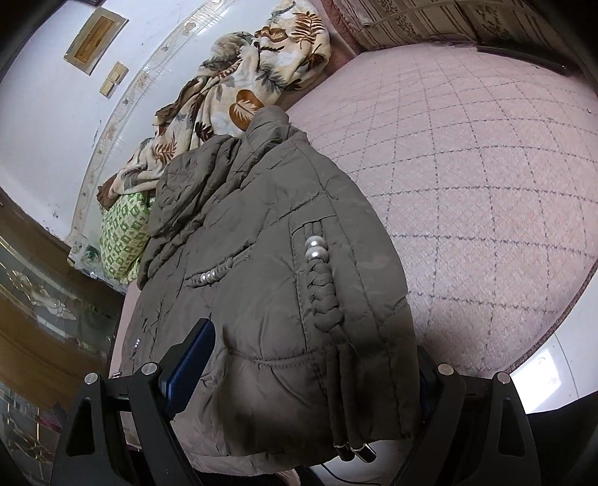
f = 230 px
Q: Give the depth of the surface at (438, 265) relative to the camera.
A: 10.4cm
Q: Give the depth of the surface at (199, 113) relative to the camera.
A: 57.2cm
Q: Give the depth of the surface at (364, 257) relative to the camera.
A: 11.2cm
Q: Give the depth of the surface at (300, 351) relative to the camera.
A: 10.0cm
